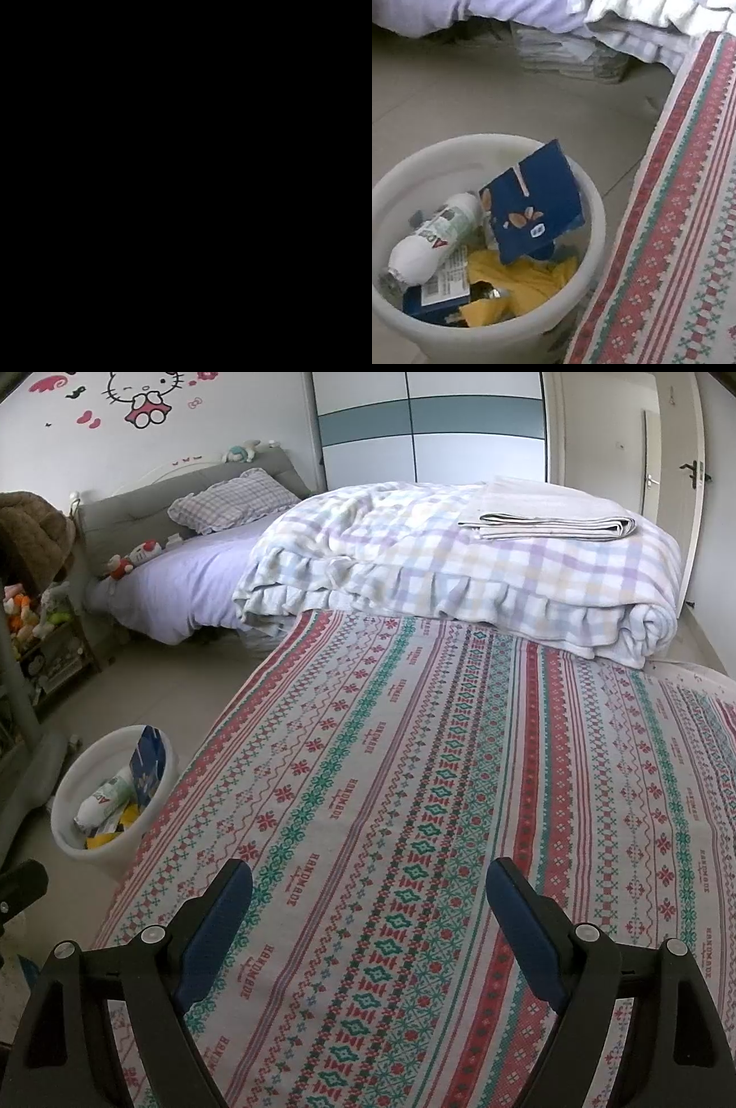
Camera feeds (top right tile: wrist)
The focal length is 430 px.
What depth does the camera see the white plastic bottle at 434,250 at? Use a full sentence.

Along the camera's viewing axis, the white plastic bottle at 434,250 is 31.9 centimeters out.

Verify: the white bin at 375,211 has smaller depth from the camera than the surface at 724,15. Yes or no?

Yes.

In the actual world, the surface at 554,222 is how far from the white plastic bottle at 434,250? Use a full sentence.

A string stretched from the surface at 554,222 to the white plastic bottle at 434,250 would measure 9.5 centimeters.

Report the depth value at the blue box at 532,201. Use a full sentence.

Along the camera's viewing axis, the blue box at 532,201 is 32.6 centimeters out.

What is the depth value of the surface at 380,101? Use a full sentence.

In camera coordinates, the surface at 380,101 has a depth of 101.2 centimeters.

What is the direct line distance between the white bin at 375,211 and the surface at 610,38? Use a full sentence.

The white bin at 375,211 and the surface at 610,38 sit about 45.6 centimeters from each other.

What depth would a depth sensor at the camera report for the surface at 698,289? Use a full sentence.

The distance between the lens and the surface at 698,289 is 23.7 centimeters.

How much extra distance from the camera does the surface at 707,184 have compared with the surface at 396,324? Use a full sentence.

Compared with the surface at 396,324, the surface at 707,184 is farther from the lens by 6.3 centimeters.

